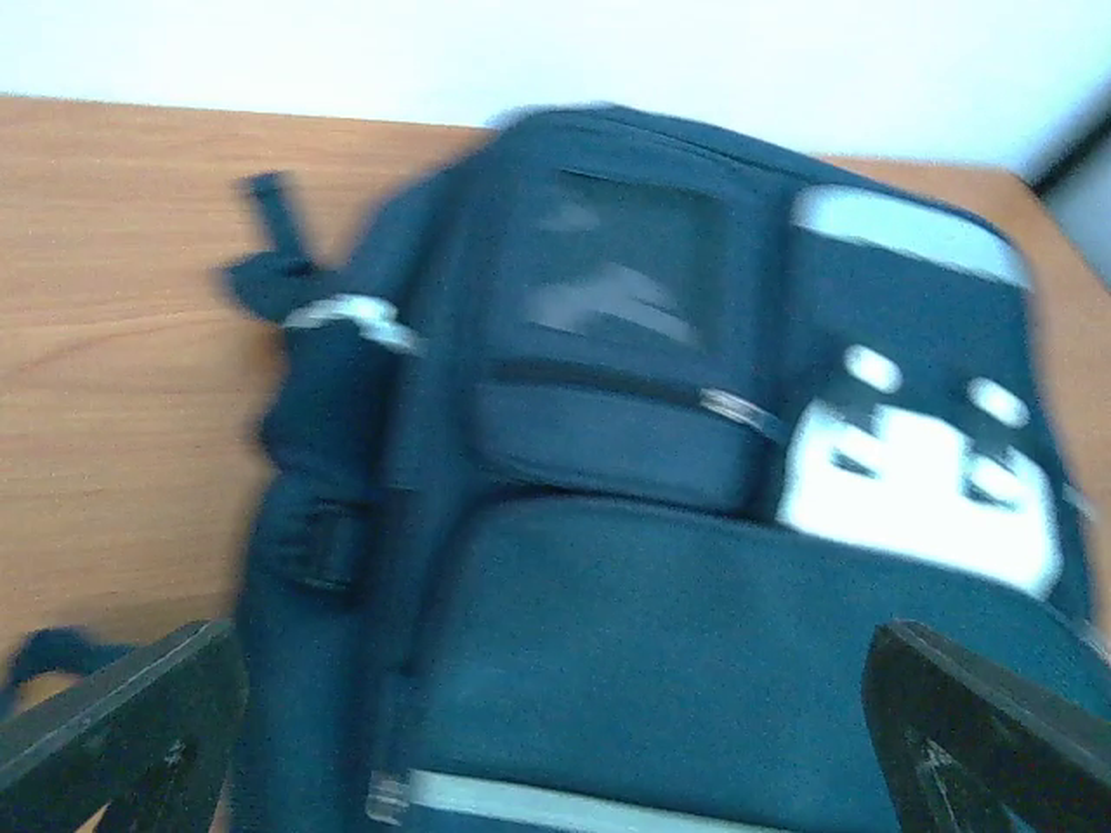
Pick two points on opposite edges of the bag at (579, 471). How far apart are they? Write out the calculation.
Real span ≈ 33.1 cm
Opposite edges: (277, 474), (1065, 467)
Span in pixels = √((1065 − 277)² + (474 − 467)²) = 788 px
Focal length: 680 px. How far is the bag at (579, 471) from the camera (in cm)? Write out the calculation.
Depth = focal length × real span ÷ span in pixels = 680 × 33.1 ÷ 788 = 28.6 cm
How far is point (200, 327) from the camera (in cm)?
35.0
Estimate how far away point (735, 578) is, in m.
0.240
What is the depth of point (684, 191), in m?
0.314
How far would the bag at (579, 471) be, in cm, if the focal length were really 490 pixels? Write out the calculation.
Depth = focal length × real span ÷ span in pixels = 490 × 33.1 ÷ 788 = 20.6 cm
